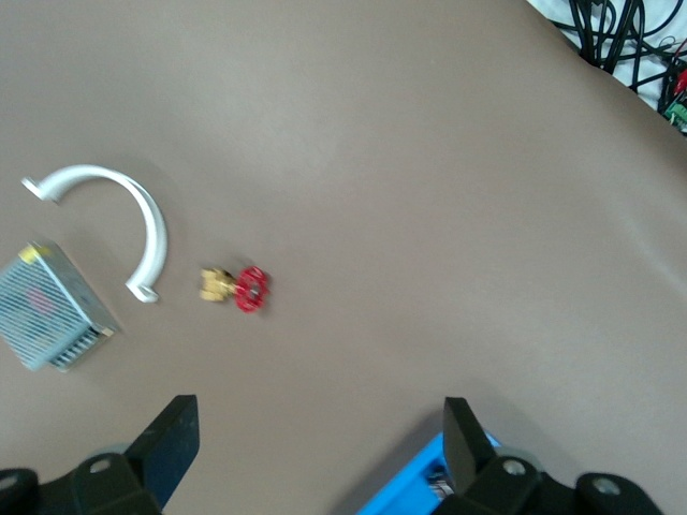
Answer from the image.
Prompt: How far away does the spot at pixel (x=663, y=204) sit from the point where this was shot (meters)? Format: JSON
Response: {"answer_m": 0.452}

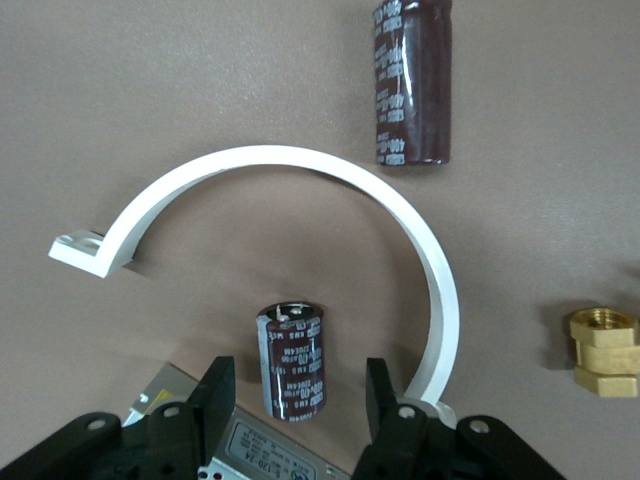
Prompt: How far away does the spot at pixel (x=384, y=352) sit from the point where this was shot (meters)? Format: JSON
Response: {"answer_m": 0.194}

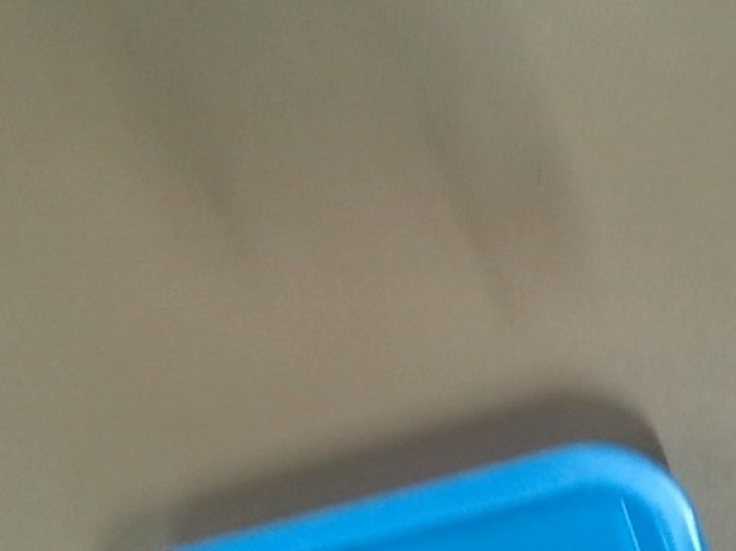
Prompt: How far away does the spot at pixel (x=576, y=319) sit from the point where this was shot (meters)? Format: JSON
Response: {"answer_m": 0.265}

